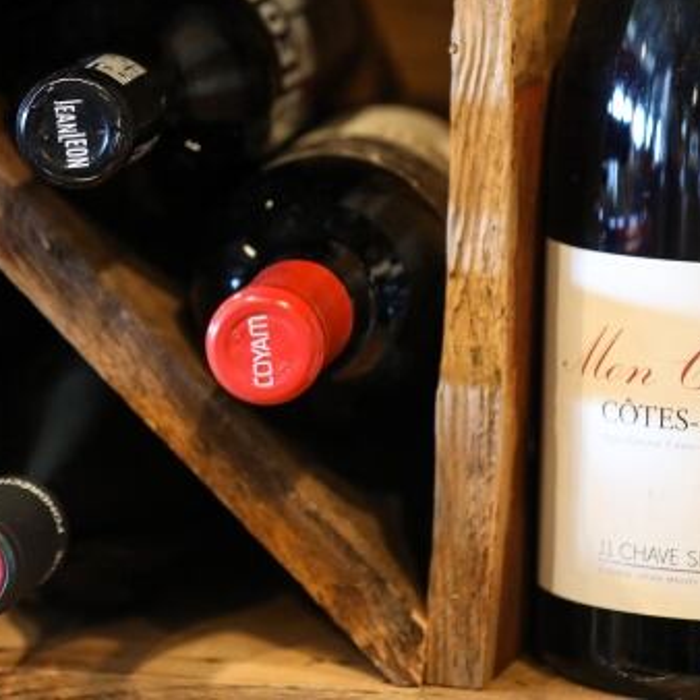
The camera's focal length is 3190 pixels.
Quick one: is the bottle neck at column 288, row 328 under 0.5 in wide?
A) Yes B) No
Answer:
B
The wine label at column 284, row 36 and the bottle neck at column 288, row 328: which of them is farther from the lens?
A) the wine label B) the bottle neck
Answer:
A
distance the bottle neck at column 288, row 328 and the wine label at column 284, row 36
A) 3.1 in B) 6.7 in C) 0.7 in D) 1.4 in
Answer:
B
